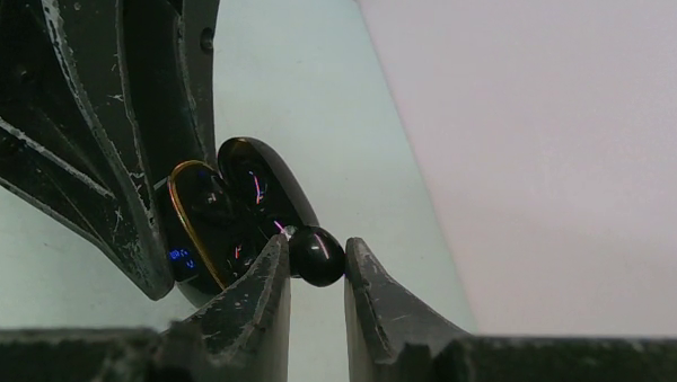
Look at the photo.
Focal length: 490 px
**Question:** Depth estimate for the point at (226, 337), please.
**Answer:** around 8 cm

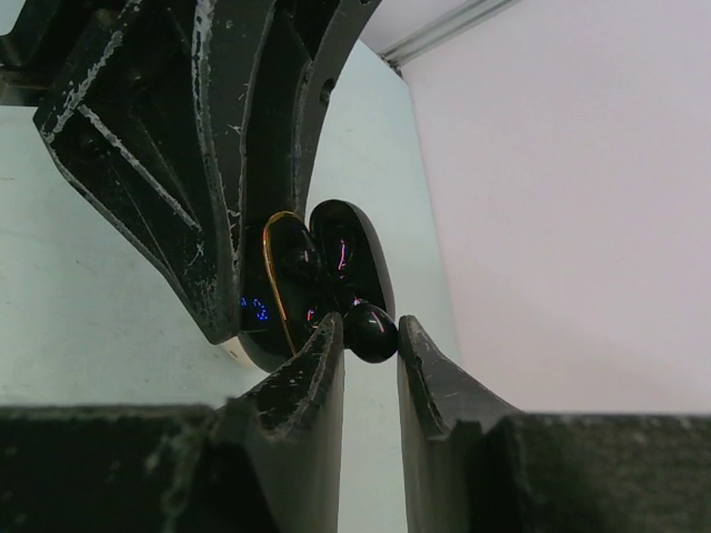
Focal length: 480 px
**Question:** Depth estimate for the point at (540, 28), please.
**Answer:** around 78 cm

